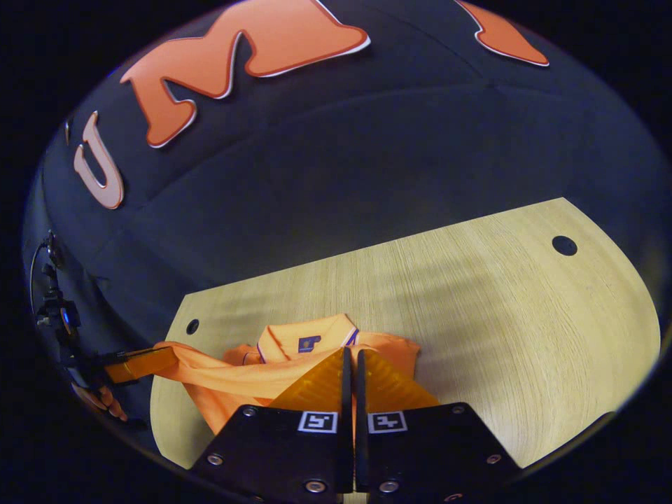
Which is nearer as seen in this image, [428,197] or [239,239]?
[428,197]

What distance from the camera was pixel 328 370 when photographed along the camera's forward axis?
109 millimetres

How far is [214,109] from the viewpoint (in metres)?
0.211

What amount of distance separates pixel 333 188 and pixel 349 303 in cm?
20.5

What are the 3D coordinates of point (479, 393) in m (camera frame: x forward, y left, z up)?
(0.161, -0.156, -0.178)

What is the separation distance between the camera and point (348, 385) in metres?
0.093

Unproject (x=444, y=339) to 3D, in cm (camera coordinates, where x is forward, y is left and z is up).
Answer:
(23.9, -13.6, -12.4)

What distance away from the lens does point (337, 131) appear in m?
0.252

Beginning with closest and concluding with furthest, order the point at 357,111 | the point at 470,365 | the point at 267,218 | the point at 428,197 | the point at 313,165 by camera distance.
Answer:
the point at 470,365
the point at 357,111
the point at 313,165
the point at 428,197
the point at 267,218

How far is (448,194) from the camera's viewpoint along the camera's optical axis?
32.5 cm

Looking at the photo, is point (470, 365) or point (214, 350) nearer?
point (470, 365)

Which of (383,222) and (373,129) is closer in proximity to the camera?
(373,129)

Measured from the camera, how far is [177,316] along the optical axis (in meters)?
0.514

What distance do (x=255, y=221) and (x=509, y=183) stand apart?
0.459 metres

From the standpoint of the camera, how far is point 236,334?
38.3 centimetres

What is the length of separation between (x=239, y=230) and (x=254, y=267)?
0.120 m

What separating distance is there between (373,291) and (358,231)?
12.7 cm

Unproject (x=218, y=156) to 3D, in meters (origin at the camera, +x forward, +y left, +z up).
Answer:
(0.274, 0.177, 0.162)

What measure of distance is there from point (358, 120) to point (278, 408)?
31.5 centimetres

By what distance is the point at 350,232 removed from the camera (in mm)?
403

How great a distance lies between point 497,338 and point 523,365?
0.058m

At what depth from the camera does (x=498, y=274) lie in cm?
27.1

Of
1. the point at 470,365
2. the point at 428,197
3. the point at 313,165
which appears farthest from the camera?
the point at 428,197
